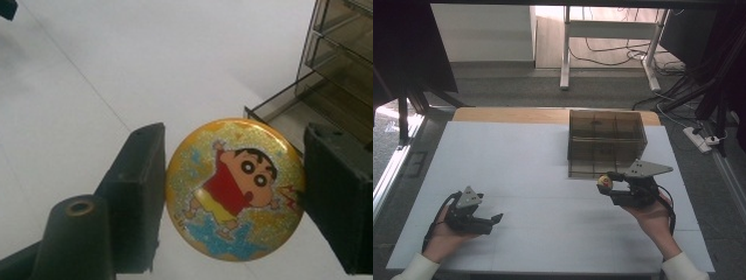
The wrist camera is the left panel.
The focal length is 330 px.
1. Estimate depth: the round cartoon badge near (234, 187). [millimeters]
83 mm
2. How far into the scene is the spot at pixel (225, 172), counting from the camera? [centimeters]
8.4 cm
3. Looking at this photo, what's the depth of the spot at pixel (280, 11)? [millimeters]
390 mm
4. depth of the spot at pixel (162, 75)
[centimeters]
32.5 cm
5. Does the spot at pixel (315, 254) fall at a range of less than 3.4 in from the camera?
no
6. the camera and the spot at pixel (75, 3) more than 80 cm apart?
no
